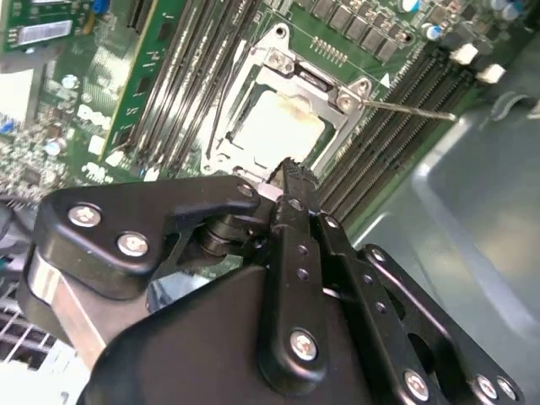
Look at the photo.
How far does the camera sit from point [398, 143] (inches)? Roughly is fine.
Its depth is about 8 inches.

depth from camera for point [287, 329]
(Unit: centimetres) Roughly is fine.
6 centimetres.

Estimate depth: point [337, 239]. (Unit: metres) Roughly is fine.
Its depth is about 0.12 metres.

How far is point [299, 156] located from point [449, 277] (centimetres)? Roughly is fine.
Looks like 11 centimetres.

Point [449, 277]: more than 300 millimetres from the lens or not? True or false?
false

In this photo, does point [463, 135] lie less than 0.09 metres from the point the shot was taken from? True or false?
false

